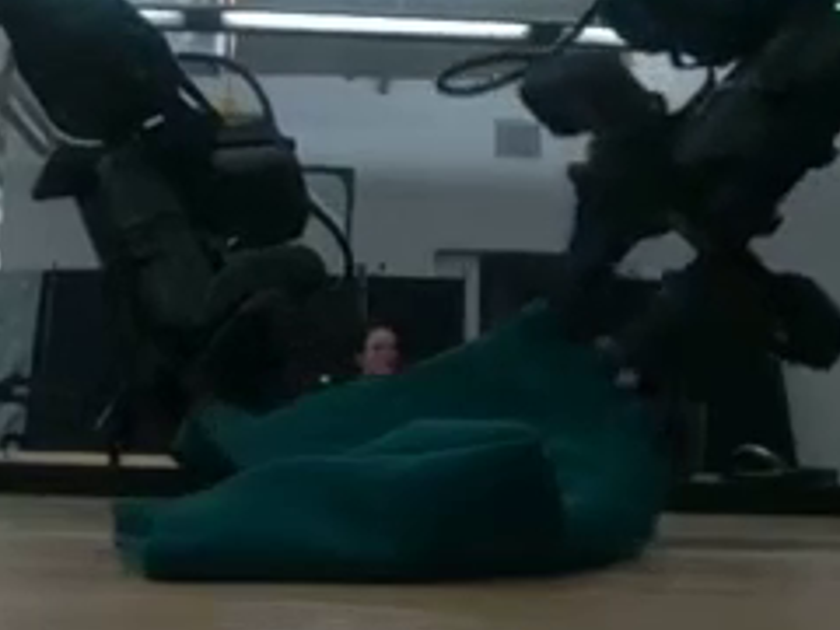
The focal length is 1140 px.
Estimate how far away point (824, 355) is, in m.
0.515
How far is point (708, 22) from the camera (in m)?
0.533
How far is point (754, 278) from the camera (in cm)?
53.1
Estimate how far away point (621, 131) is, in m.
0.476
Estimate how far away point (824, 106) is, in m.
0.501
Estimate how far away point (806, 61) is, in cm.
50.0
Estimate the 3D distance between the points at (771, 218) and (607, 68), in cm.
10.4
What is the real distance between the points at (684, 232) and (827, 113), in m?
0.079
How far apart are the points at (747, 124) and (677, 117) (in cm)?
4.6
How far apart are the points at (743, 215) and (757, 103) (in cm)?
4.9
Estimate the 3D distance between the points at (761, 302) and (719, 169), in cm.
7.8
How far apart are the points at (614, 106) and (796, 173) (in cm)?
9.8
